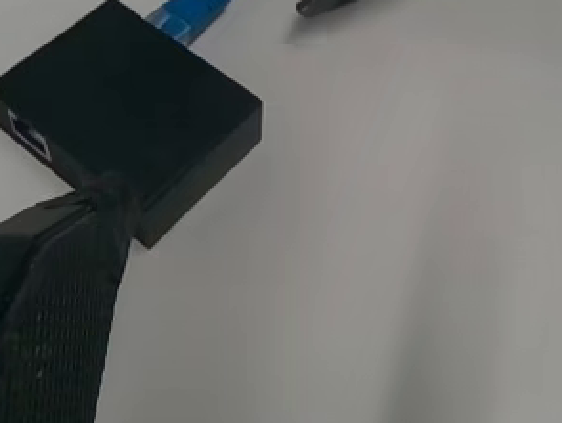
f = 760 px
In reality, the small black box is 6 cm wide.
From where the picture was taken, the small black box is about 19 cm away.
